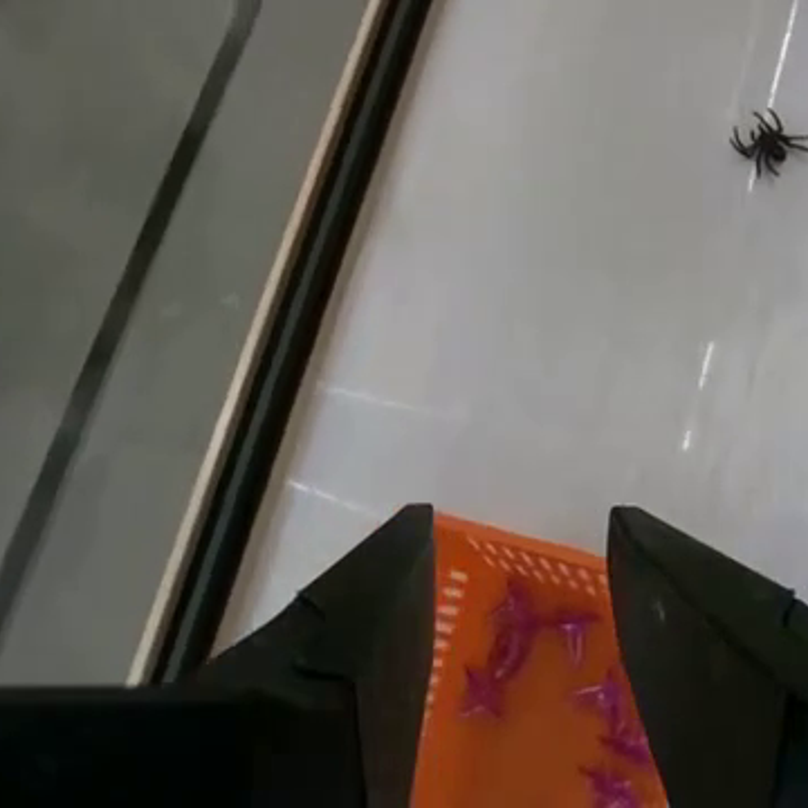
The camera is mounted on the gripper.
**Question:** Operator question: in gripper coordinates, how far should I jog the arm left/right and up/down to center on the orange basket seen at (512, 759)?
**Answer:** Aligning the claw with the orange basket seen at (512, 759) in gripper coordinates takes 0.4 inches right and 6.6 inches down.

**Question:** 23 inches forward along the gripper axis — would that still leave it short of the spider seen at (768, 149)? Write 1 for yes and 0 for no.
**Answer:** 0

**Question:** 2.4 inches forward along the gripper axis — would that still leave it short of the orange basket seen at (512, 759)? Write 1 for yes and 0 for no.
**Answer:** 1

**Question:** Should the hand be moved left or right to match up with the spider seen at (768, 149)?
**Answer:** Horizontally, the spider seen at (768, 149) is offset from the gripper to the right.

